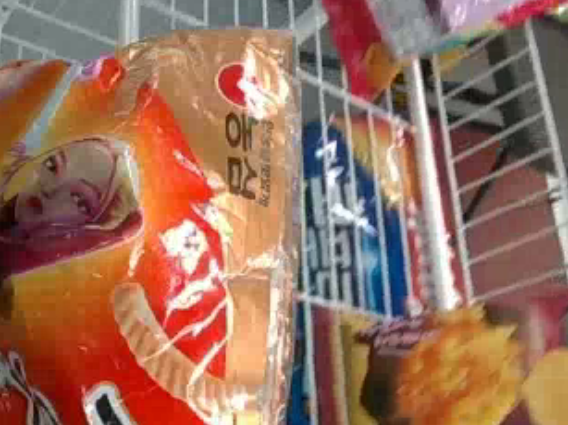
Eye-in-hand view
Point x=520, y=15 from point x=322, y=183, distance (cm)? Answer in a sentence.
The segment joining point x=520, y=15 and point x=322, y=183 has a length of 16.9 cm.
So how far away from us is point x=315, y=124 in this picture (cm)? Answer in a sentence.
In camera coordinates, point x=315, y=124 has a depth of 56.6 cm.
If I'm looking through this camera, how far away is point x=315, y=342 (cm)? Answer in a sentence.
Relative to the camera, point x=315, y=342 sits at a depth of 43.2 cm.
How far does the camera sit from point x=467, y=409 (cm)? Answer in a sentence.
Point x=467, y=409 has a depth from the camera of 36.5 cm.
